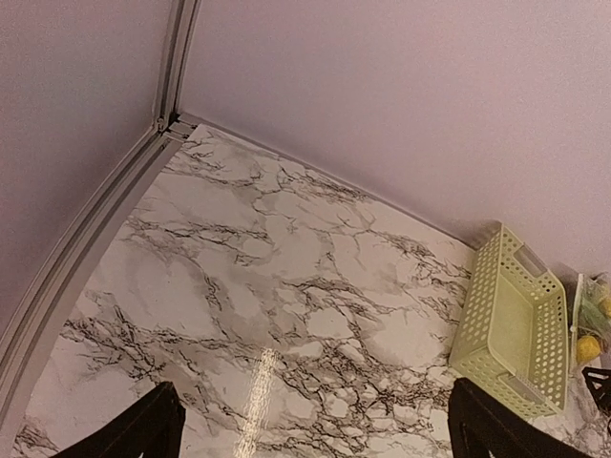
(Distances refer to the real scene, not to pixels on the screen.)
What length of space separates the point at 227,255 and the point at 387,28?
1.148 feet

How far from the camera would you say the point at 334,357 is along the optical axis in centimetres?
34.2

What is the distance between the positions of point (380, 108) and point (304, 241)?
223mm

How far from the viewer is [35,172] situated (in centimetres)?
23.0

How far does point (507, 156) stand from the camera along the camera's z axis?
445 mm

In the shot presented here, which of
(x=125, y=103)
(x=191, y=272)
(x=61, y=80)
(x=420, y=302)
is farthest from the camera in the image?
(x=420, y=302)

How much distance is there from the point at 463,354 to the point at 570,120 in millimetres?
393

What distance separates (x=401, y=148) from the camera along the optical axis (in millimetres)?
480

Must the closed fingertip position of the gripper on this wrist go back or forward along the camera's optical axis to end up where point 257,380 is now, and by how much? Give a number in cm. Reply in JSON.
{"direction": "forward", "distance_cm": 20.2}

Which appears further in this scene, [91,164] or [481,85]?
[481,85]

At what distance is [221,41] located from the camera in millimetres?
393

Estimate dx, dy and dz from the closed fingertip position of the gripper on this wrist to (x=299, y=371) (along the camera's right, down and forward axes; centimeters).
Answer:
(-1.4, 9.0, 22.5)

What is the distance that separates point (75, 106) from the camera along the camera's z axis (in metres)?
0.257

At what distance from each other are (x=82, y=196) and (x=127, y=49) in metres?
0.193

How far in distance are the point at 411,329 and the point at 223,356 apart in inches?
9.71

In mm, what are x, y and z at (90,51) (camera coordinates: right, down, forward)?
(-224, -187, 236)

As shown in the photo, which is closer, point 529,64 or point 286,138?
point 529,64

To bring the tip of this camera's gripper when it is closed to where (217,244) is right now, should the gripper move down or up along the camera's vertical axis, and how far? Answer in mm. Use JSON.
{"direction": "up", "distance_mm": 42}

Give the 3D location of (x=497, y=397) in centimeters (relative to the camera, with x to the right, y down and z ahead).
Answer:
(27.1, 23.6, 37.5)

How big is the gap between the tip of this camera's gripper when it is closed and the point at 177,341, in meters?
0.238

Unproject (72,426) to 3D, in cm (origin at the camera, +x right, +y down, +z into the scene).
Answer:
(-21.2, 16.9, 19.5)

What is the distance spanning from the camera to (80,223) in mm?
318

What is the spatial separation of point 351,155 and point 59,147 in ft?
1.352

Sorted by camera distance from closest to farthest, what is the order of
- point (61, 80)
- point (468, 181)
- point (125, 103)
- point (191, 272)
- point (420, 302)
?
point (61, 80) < point (191, 272) < point (125, 103) < point (420, 302) < point (468, 181)

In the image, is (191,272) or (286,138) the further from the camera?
(286,138)

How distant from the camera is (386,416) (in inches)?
12.67

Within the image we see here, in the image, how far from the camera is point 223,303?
32.8cm
